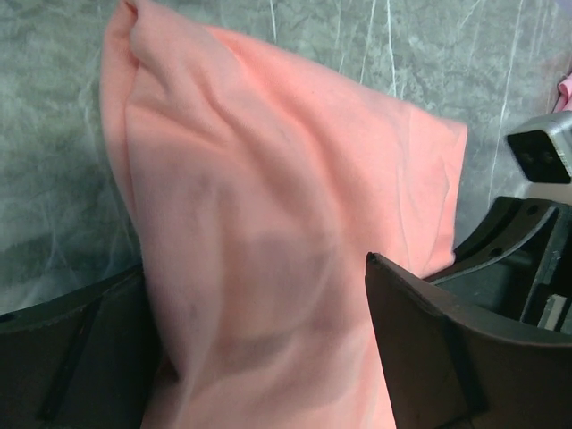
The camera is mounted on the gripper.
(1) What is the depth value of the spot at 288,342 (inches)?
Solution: Maybe 6.1 in.
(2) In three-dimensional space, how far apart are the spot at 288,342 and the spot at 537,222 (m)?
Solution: Estimated: 0.158 m.
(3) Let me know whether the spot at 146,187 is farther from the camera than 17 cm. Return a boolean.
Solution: False
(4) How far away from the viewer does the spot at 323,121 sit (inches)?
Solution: Its depth is about 6.3 in.
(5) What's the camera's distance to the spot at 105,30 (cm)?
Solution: That's 13.2 cm.
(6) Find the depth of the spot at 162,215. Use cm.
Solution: I'd estimate 12.7 cm.
